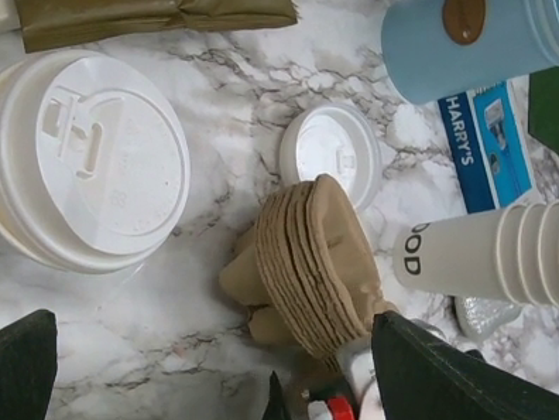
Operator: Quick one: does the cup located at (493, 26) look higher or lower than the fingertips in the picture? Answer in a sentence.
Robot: The cup located at (493, 26) is higher in the picture.
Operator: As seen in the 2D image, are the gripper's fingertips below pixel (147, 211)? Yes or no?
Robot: Yes.
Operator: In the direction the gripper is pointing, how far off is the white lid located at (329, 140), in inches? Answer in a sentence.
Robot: Counting only the direction the gripper points, the white lid located at (329, 140) is ahead of the jaw tips by 10.8 in.
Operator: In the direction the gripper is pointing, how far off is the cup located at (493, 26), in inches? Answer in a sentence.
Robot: Counting only the direction the gripper points, the cup located at (493, 26) is ahead of the jaw tips by 14.0 in.
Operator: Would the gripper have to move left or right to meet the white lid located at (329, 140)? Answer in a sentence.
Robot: Aligning the TCP with the white lid located at (329, 140) requires a shift to the right.
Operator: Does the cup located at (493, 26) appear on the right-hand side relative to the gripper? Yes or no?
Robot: Yes.
